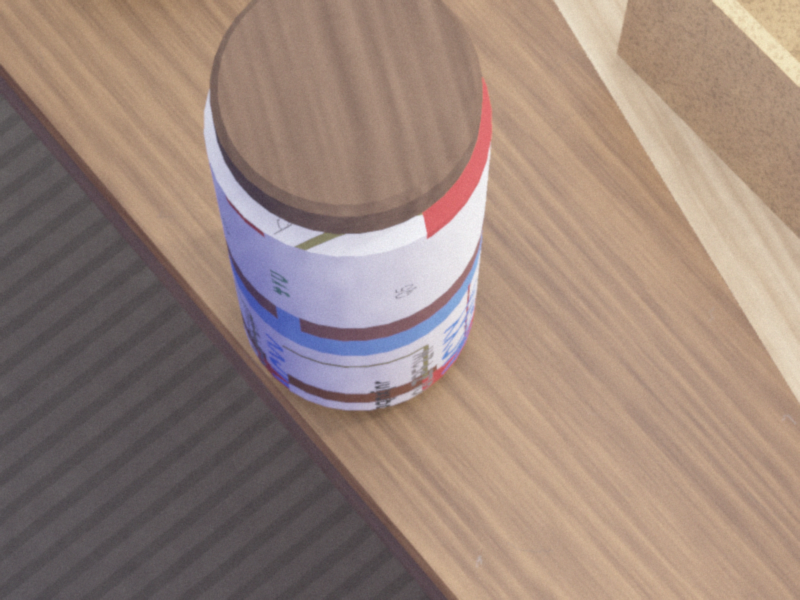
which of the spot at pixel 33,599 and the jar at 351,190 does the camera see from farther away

Of the two, the spot at pixel 33,599 and the jar at 351,190, the farther is the spot at pixel 33,599.

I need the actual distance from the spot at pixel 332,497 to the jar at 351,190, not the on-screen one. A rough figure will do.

The segment joining the spot at pixel 332,497 and the jar at 351,190 has a length of 820mm.

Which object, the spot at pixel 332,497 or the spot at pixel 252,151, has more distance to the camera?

Between the spot at pixel 332,497 and the spot at pixel 252,151, the greater distance from the camera belongs to the spot at pixel 332,497.

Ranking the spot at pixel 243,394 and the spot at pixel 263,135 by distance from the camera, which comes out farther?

In this photo, of the spot at pixel 243,394 and the spot at pixel 263,135, the more distant one is the spot at pixel 243,394.

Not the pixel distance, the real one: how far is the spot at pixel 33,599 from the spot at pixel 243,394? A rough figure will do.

The spot at pixel 33,599 and the spot at pixel 243,394 sit about 168mm from each other.

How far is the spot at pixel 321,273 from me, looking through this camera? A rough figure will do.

The camera is separated from the spot at pixel 321,273 by 516mm.

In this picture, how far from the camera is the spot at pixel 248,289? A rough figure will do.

The image puts the spot at pixel 248,289 at a depth of 564mm.

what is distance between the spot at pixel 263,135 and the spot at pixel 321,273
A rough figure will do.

Measured in 3D, the distance from the spot at pixel 263,135 to the spot at pixel 321,273 is 41mm.

